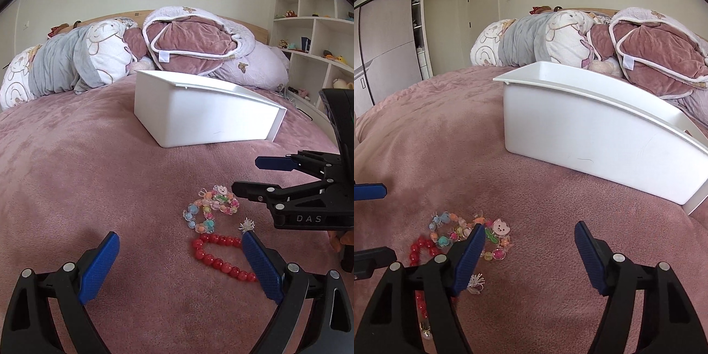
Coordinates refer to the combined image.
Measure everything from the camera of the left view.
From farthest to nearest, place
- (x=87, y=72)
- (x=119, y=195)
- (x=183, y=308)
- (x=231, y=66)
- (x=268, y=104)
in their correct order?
(x=231, y=66)
(x=87, y=72)
(x=268, y=104)
(x=119, y=195)
(x=183, y=308)

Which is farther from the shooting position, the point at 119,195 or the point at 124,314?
the point at 119,195

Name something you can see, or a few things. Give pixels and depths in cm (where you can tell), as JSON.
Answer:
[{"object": "white plastic bin", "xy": [205, 119], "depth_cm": 24.0}, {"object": "small silver ring", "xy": [247, 226]}, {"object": "red bead bracelet", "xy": [218, 260]}, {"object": "colourful bead bracelet", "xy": [209, 211]}]

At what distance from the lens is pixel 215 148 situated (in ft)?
0.92

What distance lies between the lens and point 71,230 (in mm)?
114

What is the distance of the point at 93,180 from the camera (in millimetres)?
160

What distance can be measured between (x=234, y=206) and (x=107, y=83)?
0.64 m

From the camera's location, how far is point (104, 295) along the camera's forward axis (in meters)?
0.09

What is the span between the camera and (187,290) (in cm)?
11.5

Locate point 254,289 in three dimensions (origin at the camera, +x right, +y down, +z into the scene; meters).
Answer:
(0.072, 0.103, 0.117)

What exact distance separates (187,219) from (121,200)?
69mm

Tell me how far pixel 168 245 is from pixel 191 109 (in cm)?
17.2

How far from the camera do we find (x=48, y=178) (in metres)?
0.14

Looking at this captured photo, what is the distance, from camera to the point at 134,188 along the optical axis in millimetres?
176

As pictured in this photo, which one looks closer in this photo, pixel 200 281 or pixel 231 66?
pixel 200 281

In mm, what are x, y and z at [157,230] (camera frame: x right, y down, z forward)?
(-18, 50, 149)

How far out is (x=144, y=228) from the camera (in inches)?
5.78

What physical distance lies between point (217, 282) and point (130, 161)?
0.17m
